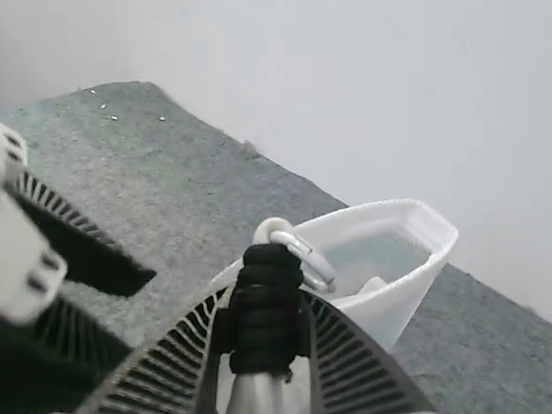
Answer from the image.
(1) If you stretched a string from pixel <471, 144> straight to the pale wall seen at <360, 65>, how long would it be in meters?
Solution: 0.158
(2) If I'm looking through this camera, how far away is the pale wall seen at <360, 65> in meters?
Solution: 0.513
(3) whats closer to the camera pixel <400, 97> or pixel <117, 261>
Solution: pixel <117, 261>
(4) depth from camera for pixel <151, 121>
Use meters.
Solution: 0.664
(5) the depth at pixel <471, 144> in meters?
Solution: 0.467
